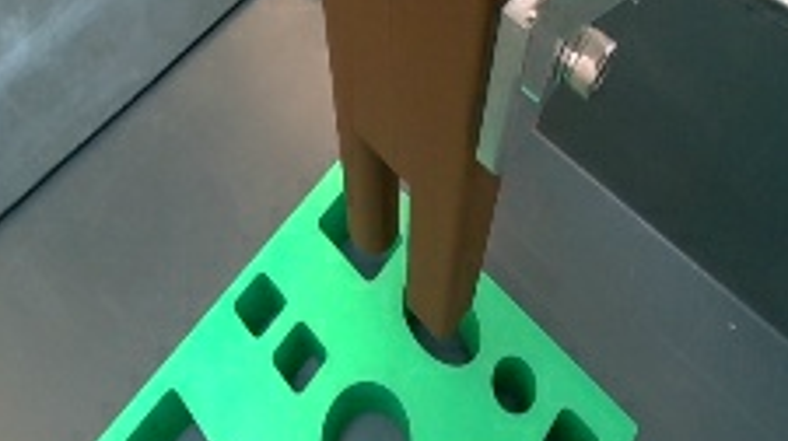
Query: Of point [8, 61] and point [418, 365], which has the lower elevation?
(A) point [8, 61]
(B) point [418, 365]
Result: B
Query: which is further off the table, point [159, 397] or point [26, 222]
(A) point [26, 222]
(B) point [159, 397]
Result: B
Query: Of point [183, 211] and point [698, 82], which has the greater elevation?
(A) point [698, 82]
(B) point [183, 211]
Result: A
